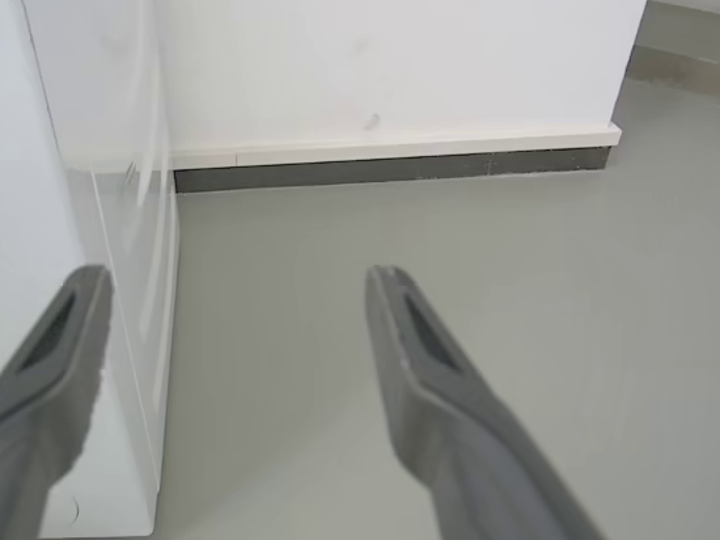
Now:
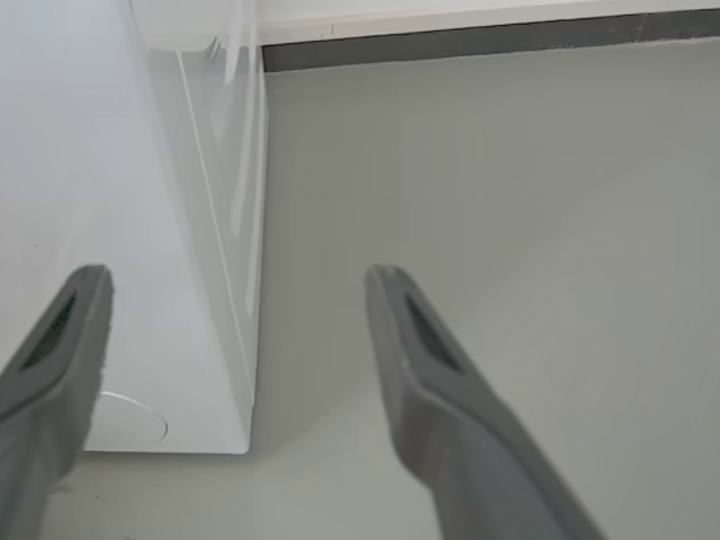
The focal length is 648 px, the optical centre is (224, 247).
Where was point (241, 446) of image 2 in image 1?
[147, 529]
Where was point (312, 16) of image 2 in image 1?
[219, 147]
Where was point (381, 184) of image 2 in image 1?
[278, 292]
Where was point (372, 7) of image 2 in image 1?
[270, 141]
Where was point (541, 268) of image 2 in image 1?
hidden
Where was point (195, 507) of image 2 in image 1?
out of view
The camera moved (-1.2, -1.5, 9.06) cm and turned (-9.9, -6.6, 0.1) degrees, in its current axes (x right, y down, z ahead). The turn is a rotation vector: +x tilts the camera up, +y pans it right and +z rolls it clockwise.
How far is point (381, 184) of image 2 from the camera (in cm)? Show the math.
Same point in image 1: (278, 292)
Lens distortion: small
Without the rotation = (278, 292) rotated by (9.9, 6.6, -0.1) degrees = (355, 179)
Parallax in x = 355 - 381 = -26 px
Pixels from centre = 355 - 224 = 131 px
Depth = (focal length * move right - pixels from centre * move ahead) / parallax = (648 * (-1.2) - 131 * 9.06) / (-26) = (-777.6 - 1186.86) / (-26) = -1964.46 / (-26) = 75.6 cm
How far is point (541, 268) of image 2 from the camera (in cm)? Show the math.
Same point in image 1: hidden, so can't triangulate
Estimated depth ≈ 63.4 cm
